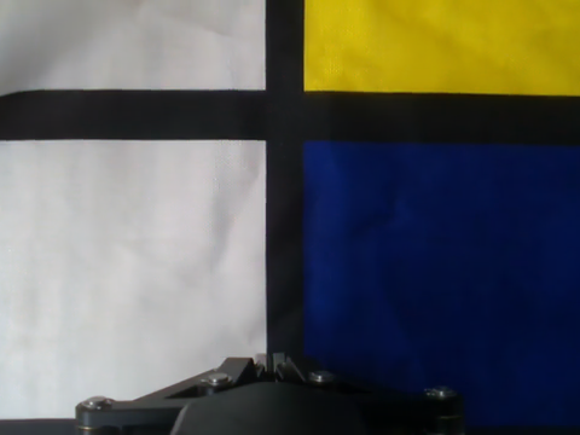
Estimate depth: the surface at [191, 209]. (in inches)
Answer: 11.9 inches.
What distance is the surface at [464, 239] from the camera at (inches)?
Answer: 12.0 inches.
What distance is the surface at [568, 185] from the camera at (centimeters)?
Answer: 30.2 centimeters.
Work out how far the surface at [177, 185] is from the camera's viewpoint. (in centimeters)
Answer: 30.0 centimeters.
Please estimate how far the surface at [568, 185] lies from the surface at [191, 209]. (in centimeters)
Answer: 20.7 centimeters.
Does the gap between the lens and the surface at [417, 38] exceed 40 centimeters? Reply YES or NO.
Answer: NO.
